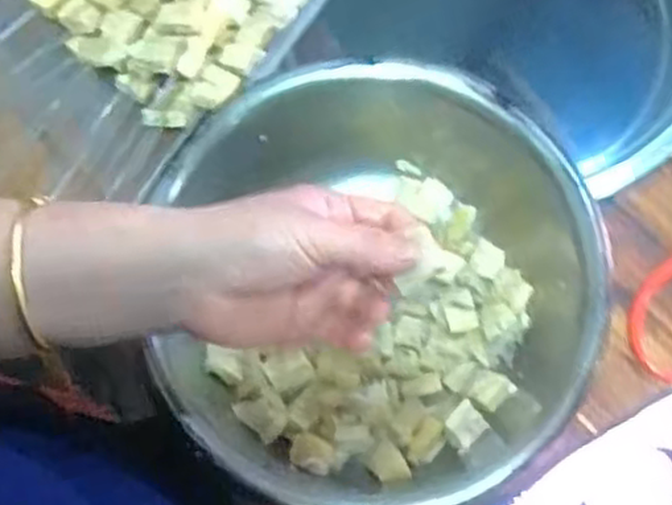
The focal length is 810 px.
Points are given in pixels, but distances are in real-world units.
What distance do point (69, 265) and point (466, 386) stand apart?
0.264 metres

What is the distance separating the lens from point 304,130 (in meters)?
0.540

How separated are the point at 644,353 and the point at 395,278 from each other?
229 millimetres

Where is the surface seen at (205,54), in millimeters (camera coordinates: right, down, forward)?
(-92, -139, 582)

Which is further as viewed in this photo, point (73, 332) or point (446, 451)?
point (446, 451)

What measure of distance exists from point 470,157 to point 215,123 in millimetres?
179

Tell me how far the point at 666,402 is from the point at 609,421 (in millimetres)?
38

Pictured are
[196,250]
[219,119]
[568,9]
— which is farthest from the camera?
[568,9]

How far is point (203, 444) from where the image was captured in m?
0.432

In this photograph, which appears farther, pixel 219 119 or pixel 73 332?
pixel 219 119

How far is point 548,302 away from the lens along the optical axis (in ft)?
1.702

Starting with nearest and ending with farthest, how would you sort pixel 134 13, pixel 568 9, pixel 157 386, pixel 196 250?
pixel 196 250
pixel 157 386
pixel 134 13
pixel 568 9

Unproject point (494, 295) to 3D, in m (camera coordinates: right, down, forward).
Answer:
(0.106, 0.029, 0.539)

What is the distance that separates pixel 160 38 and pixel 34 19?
107mm

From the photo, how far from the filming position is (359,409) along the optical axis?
0.512 m

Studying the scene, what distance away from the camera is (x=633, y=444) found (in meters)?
0.514

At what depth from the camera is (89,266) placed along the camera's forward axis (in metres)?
0.374

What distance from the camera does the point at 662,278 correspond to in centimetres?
55.1

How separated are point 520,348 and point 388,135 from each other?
168 mm

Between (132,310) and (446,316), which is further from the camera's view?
(446,316)

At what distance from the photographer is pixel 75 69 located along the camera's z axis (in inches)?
23.52

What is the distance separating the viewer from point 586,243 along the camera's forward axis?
18.28 inches

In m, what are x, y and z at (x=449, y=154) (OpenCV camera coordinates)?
(0.080, -0.069, 0.567)
